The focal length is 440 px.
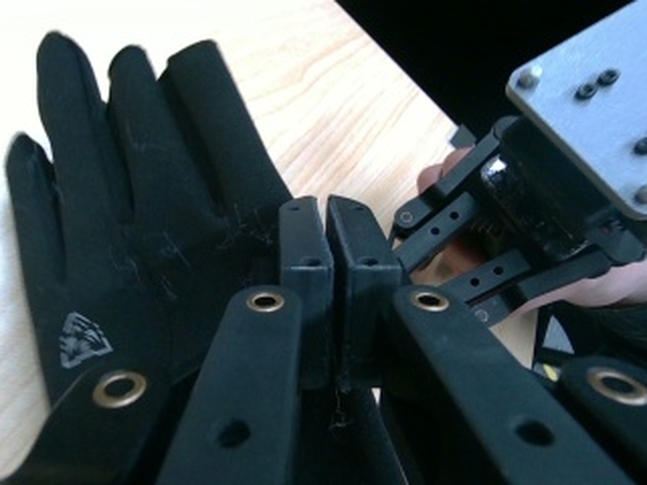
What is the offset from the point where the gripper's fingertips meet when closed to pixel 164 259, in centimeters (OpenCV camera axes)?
(-6.0, 1.1, 6.2)

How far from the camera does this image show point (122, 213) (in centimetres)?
16.9

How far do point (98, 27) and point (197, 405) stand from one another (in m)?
0.235

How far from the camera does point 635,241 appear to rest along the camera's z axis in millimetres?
170

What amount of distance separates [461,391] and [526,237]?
0.133 meters

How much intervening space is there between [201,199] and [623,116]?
0.476 feet

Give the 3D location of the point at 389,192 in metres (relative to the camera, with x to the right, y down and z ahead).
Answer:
(0.044, -0.033, 0.301)

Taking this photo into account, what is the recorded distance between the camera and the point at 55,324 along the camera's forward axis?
0.128 metres

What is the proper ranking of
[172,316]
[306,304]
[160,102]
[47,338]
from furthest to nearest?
1. [160,102]
2. [172,316]
3. [47,338]
4. [306,304]

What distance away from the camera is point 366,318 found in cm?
8.6

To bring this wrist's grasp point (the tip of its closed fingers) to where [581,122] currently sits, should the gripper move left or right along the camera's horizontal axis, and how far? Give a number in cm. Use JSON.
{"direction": "right", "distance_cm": 7.9}

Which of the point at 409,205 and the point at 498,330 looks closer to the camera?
the point at 409,205

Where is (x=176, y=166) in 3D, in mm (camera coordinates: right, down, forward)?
(-61, -31, 178)

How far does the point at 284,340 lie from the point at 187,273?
0.373ft

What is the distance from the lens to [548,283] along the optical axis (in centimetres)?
17.1

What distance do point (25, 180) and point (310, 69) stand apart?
0.221m

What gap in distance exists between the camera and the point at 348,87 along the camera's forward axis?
340 mm

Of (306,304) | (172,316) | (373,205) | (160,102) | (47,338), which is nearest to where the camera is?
(306,304)

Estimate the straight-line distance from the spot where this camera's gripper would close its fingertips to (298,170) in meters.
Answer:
0.154

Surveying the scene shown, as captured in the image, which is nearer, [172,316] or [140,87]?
[172,316]

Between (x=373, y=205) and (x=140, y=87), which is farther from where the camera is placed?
(x=373, y=205)

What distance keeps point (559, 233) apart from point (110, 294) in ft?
0.549

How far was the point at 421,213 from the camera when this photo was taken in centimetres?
18.7

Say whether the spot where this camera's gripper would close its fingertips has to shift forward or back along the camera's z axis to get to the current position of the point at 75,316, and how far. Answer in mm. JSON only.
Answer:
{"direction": "forward", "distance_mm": 27}

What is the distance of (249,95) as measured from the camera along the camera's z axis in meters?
0.264

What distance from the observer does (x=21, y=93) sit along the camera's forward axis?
0.572 ft

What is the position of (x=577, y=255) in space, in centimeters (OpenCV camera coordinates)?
(9.5, 0.5, 17.3)
